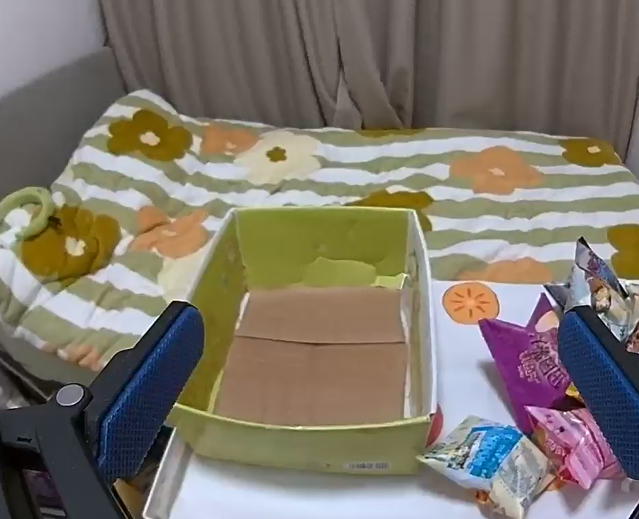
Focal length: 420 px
Work out which of pixel 206,327 and pixel 68,129 is closer to the camera.
Answer:
pixel 206,327
how far between pixel 525,5 and pixel 447,107
Give it in centimetres.
Answer:
49.7
Depth estimate for pixel 497,275, please. Give it in centimetres.
Answer:
84.9
